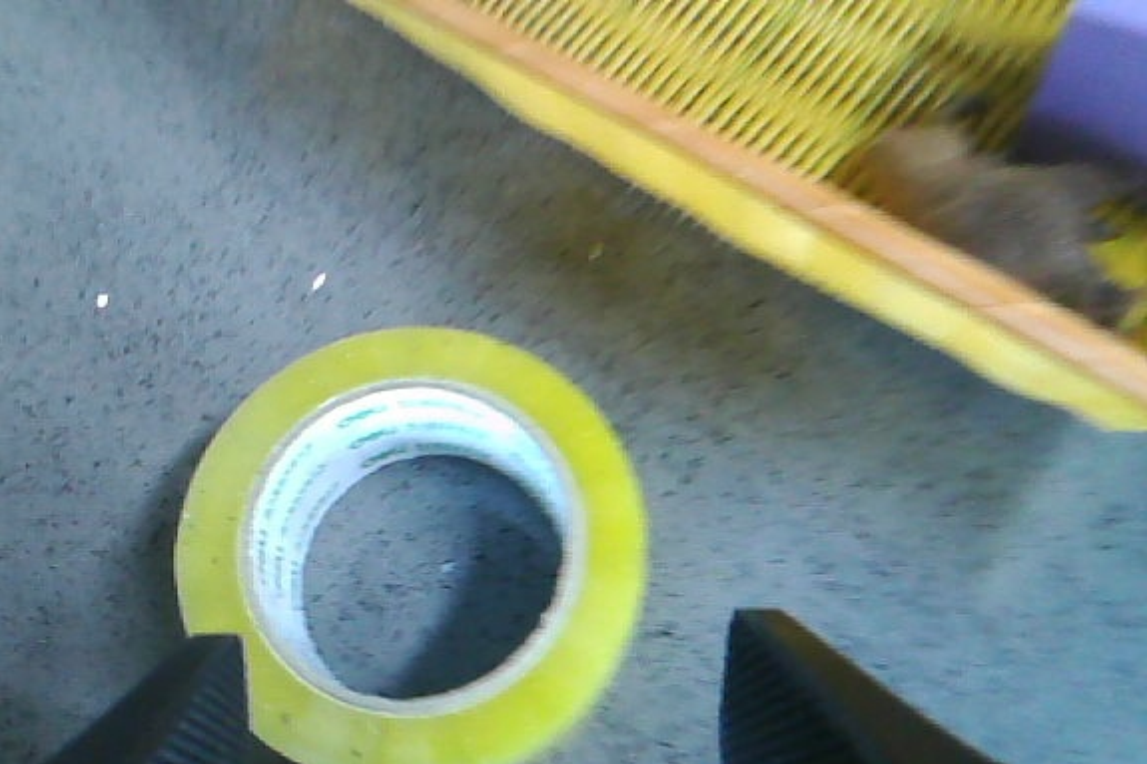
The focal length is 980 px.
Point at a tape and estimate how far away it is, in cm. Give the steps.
Position in the image: (378, 399)
Endpoints: (291, 365), (543, 748)
Span in the image = √((543 − 291)² + (748 − 365)²) = 458 px
True span ≈ 11.4 cm
Depth = focal length × true span / span in the image = 980 × 11.4 / 458 = 24.4 cm
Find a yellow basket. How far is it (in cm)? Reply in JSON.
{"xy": [737, 108], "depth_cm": 31.8}
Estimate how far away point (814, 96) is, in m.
0.315
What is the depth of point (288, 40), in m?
0.360
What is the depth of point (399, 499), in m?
0.288
